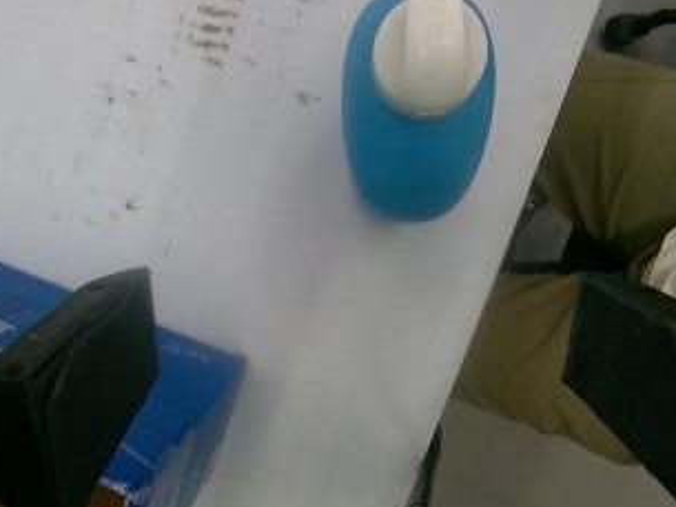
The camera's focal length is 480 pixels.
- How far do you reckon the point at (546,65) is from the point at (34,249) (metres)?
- The distance from the point at (546,65) to the point at (34,249) is 0.380 m.
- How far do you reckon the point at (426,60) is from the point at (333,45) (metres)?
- The distance from the point at (426,60) to the point at (333,45) is 0.209 m.
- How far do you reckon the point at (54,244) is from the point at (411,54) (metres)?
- The distance from the point at (54,244) to the point at (411,54) is 0.312 m.
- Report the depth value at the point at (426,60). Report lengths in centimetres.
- From the lens, the point at (426,60) is about 13.6 cm away.
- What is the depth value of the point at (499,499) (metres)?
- Measured from the camera, the point at (499,499) is 0.995 m away.
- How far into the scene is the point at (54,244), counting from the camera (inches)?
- Measured from the camera, the point at (54,244) is 13.5 in away.
